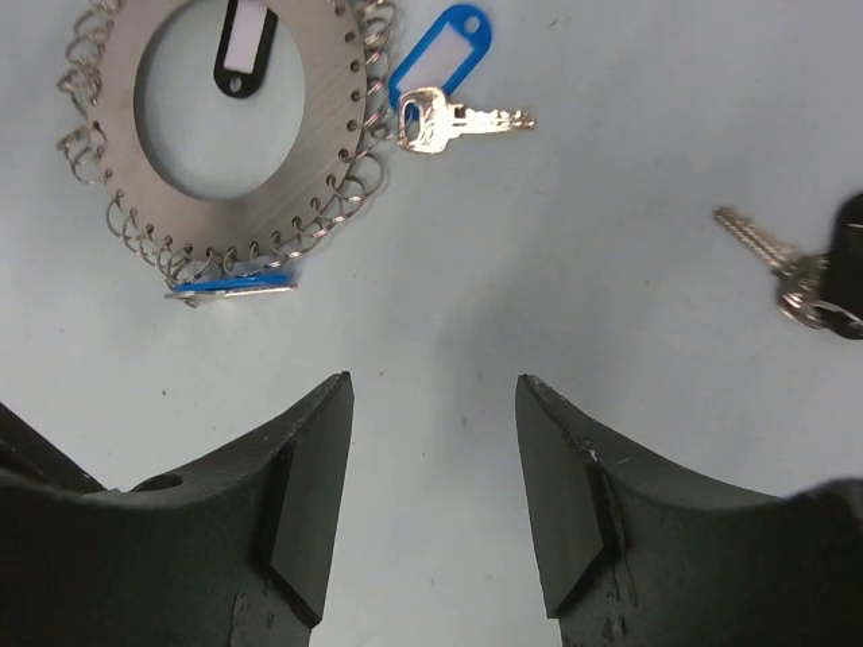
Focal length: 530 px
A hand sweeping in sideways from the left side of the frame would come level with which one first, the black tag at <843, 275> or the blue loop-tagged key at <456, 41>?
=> the blue loop-tagged key
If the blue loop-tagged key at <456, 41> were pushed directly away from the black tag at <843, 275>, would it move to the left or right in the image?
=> left
